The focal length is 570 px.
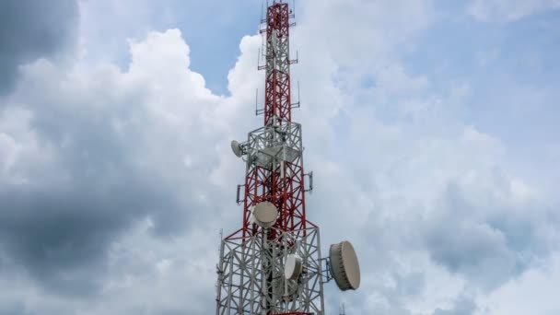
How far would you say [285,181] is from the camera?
45.7 m

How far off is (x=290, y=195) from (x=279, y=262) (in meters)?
5.66

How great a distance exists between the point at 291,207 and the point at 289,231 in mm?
2209

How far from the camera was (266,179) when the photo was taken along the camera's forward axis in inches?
1847

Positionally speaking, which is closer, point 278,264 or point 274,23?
point 278,264

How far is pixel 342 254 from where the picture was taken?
39.5 m

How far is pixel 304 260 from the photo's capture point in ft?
136

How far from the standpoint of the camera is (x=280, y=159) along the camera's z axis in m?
46.8

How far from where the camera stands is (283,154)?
152ft

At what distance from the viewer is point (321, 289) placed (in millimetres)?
40531

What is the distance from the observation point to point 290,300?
1602 inches

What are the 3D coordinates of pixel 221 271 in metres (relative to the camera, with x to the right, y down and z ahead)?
(-4.40, 8.55, 42.81)

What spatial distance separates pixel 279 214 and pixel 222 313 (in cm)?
860

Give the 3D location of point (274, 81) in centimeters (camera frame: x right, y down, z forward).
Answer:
(-46, -684, 5125)

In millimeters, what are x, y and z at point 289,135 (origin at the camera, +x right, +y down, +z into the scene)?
(819, -1832, 48219)

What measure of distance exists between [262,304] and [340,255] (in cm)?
668

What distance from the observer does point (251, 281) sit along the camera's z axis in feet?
136

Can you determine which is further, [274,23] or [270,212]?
[274,23]

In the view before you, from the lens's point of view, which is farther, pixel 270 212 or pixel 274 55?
pixel 274 55

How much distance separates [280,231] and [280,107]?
40.8 feet

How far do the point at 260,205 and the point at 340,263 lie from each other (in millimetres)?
7407
